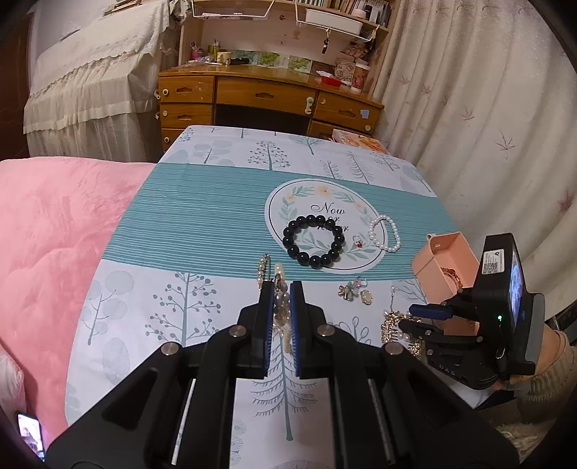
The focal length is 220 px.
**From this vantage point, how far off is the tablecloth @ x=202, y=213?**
31 centimeters

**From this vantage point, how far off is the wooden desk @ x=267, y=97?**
97 centimeters

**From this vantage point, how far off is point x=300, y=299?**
11 centimeters

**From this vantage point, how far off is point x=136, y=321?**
19 centimeters

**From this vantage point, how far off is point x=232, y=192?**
35 centimeters

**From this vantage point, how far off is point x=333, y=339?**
8 centimeters

